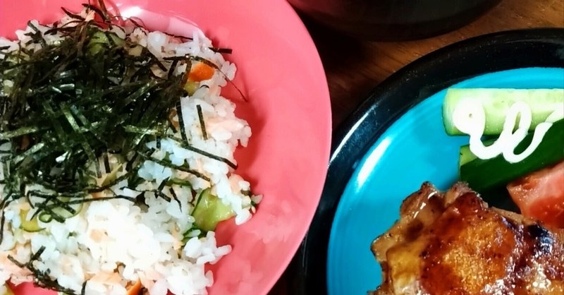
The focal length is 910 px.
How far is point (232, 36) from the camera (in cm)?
41.5
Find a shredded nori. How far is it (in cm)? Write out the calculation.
Position in the image: (201, 121)
Edges: (197, 104), (206, 139)
Size in the image = sqrt((206 - 197)^2 + (139 - 104)^2) = 36 px
Physical size ≈ 1.5 cm
Distance from the camera = focal length * physical size / size in the image = 910 * 1.5 / 36 = 37.9 cm
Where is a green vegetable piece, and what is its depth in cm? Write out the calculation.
Position in the image: (210, 211)
Edges: (199, 194), (219, 221)
Size in the image = sqrt((219 - 199)^2 + (221 - 194)^2) = 34 px
Physical size ≈ 1.5 cm
Distance from the camera = focal length * physical size / size in the image = 910 * 1.5 / 34 = 40.1 cm
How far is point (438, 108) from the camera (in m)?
0.422
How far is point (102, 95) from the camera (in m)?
0.385
